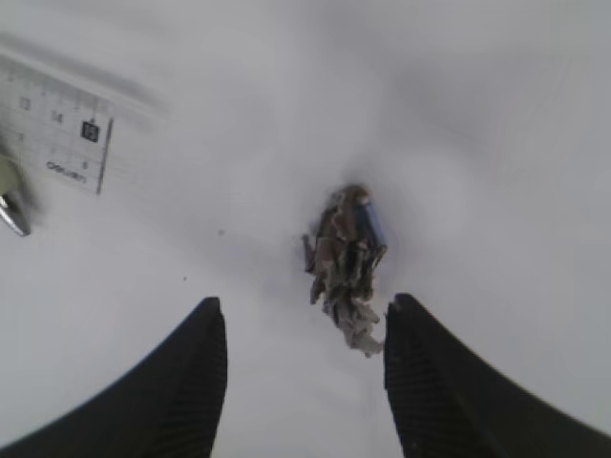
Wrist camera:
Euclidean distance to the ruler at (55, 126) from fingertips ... 3.3 inches
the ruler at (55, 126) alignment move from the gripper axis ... left 2.7 inches, up 1.6 inches
